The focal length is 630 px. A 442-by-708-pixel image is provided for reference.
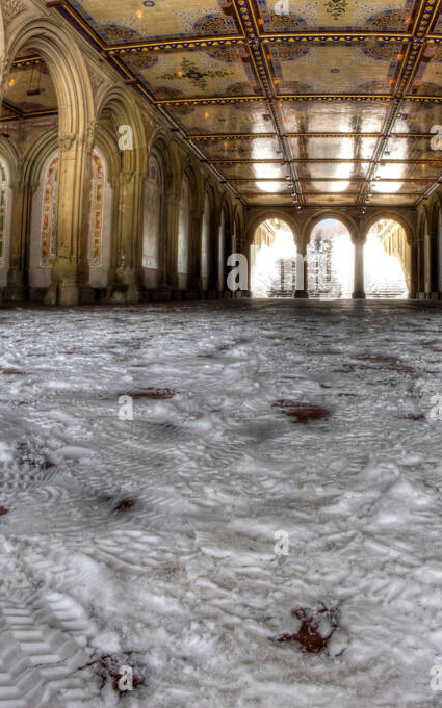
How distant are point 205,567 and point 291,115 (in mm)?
16551

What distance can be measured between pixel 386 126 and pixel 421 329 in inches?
511

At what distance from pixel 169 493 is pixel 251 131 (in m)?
17.7

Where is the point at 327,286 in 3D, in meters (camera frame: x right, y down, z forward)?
(6.50, -4.17, 37.75)

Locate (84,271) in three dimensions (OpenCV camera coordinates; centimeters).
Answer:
(-277, -174, 1337)

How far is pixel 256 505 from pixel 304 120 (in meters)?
16.6

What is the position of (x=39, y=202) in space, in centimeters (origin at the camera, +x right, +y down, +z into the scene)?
(-482, -413, 1741)

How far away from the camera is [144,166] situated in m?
15.7

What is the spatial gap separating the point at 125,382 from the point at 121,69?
41.5 ft

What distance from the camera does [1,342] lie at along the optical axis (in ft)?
13.7

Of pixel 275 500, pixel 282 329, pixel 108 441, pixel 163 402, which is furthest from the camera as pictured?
pixel 282 329

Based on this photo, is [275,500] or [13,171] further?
[13,171]

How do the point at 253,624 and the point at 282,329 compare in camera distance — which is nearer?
the point at 253,624

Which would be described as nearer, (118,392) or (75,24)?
(118,392)

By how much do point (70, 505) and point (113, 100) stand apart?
47.5 feet

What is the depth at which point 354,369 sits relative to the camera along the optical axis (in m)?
2.96

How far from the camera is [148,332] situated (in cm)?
514

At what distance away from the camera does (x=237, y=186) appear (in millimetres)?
25233

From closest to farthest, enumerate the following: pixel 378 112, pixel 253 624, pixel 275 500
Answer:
pixel 253 624
pixel 275 500
pixel 378 112

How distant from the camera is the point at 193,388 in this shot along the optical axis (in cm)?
250

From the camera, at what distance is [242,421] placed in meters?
1.97

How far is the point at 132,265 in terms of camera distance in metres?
15.3

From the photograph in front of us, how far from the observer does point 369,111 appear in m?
15.5
